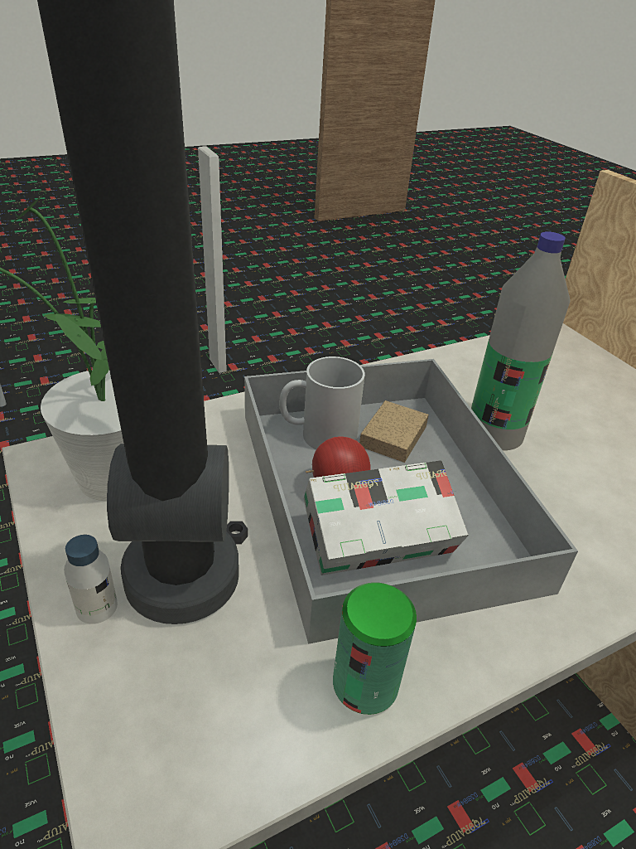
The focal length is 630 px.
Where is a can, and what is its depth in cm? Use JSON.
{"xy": [373, 647], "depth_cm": 53.0}
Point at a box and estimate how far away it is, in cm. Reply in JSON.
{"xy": [393, 431], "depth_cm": 90.7}
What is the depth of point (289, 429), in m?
0.938
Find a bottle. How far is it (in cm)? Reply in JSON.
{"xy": [522, 343], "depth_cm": 82.3}
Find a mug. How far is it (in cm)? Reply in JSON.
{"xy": [328, 402], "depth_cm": 84.7}
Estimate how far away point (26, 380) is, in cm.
229.3
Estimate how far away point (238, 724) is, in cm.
58.6
